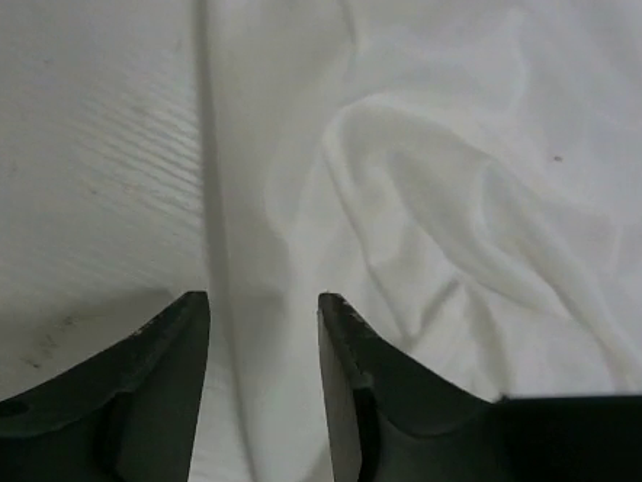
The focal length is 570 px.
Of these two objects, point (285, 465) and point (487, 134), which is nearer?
point (285, 465)

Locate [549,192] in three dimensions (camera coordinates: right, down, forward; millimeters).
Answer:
(93, -20, 237)

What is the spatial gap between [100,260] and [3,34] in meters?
0.059

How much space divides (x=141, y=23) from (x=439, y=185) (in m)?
0.113

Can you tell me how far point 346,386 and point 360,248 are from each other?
9.8 centimetres

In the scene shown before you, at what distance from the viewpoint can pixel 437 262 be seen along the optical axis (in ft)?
0.679

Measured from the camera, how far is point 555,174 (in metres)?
0.238

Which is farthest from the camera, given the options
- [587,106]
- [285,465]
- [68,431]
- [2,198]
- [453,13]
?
[587,106]

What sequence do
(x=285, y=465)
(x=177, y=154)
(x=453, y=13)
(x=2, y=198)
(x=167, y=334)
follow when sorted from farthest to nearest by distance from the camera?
1. (x=453, y=13)
2. (x=285, y=465)
3. (x=177, y=154)
4. (x=2, y=198)
5. (x=167, y=334)

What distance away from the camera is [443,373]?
8.36 inches

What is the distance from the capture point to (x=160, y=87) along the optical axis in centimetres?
15.0

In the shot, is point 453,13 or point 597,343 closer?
point 453,13

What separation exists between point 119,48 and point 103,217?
1.73 inches

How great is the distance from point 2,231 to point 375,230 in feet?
0.369

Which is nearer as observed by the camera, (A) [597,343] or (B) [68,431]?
(B) [68,431]

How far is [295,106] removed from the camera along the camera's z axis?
0.172 m

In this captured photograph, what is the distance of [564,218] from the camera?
0.795 ft

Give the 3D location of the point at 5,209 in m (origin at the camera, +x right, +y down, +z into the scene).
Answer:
(-0.077, -0.008, 0.131)

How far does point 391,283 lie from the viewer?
0.196 metres

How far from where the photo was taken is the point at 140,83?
0.147 meters

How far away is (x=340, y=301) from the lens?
0.448ft

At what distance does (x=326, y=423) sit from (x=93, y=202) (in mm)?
102

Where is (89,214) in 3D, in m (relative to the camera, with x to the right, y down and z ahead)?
(-0.060, -0.007, 0.142)
